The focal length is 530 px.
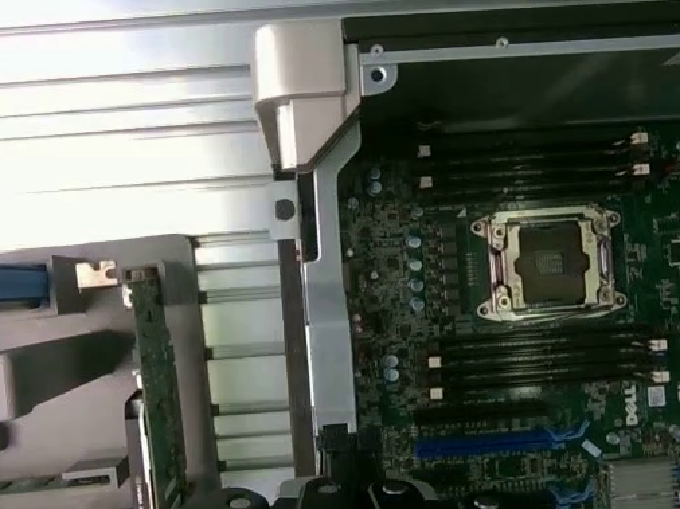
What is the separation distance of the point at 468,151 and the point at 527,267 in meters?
0.089

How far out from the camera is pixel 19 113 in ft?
1.199

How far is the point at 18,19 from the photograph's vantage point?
1.206ft

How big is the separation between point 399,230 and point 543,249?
0.098m

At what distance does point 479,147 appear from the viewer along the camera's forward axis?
36.6 cm

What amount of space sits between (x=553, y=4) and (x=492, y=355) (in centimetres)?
24.9

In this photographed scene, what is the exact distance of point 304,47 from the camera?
0.683 feet

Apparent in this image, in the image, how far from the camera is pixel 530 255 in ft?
1.192

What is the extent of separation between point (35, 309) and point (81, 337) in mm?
33

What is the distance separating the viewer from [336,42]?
208 mm

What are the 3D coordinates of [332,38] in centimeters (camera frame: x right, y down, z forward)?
(-0.3, -8.4, 20.8)

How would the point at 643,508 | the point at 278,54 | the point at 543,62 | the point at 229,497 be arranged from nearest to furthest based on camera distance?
the point at 229,497 → the point at 278,54 → the point at 543,62 → the point at 643,508

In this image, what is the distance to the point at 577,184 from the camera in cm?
36.7

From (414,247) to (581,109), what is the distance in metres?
0.135

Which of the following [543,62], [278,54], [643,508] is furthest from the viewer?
[643,508]

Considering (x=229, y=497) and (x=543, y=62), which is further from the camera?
(x=543, y=62)

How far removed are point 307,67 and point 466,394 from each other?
24.5cm

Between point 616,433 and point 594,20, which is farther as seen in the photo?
point 616,433

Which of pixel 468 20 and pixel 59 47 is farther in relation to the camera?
pixel 59 47

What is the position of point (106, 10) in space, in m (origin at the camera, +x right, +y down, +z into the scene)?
(-0.166, -0.174, 0.371)

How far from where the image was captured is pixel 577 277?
364 mm

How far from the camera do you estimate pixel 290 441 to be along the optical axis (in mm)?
366

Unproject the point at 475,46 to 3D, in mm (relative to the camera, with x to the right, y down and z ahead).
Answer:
(53, -83, 215)
